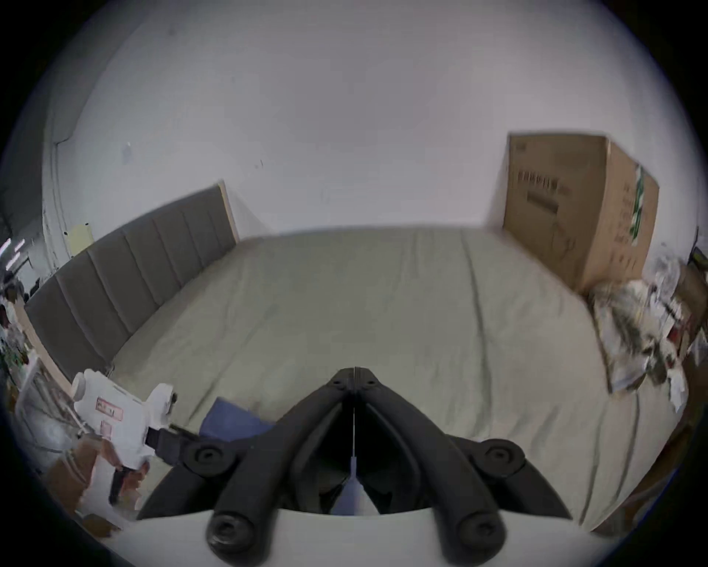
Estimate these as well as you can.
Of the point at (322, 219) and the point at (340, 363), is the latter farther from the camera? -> No
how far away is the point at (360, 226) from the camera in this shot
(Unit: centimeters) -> 102 centimeters
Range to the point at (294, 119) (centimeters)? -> 76 centimeters
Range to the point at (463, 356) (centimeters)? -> 34 centimeters
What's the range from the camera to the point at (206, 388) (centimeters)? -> 31 centimeters
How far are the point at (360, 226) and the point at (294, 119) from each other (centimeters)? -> 63 centimeters
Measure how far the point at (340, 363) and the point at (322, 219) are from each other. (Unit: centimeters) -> 83 centimeters
